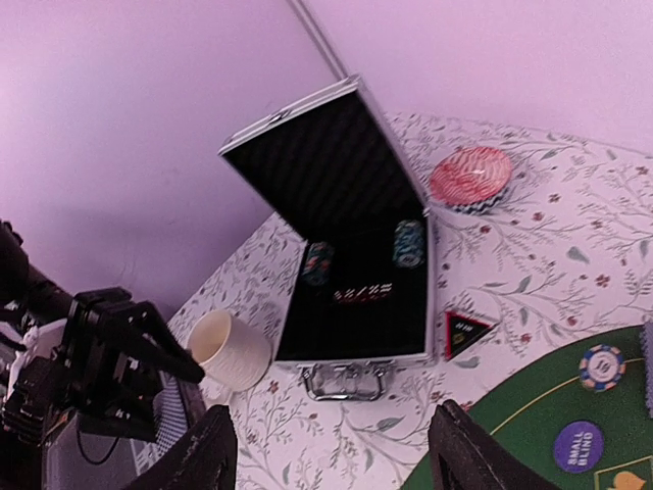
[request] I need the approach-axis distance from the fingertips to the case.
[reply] 14.6 in
